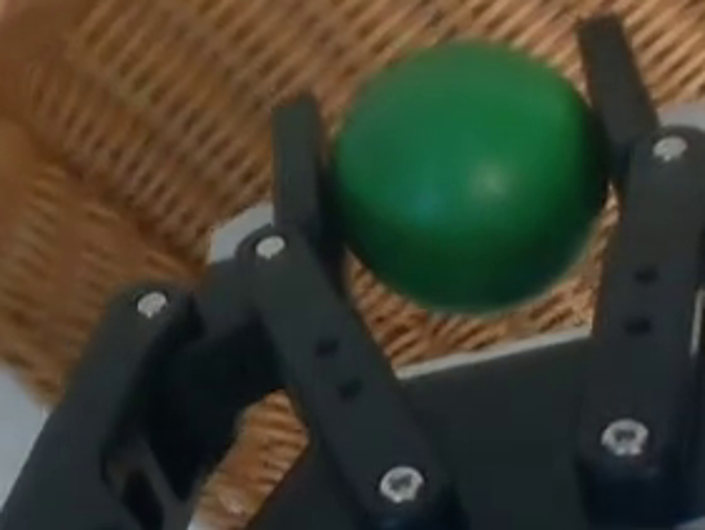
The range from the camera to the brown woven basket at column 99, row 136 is 400 millimetres.
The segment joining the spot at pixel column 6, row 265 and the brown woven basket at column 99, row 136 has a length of 45 millimetres.
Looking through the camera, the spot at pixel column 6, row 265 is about 376 millimetres away.
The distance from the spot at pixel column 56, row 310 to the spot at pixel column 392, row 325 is 100 millimetres.
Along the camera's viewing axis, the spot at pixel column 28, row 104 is 391 millimetres out.
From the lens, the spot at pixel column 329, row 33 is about 387 millimetres away.
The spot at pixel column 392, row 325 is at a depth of 434 millimetres.
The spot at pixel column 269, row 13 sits 384 millimetres from the camera.
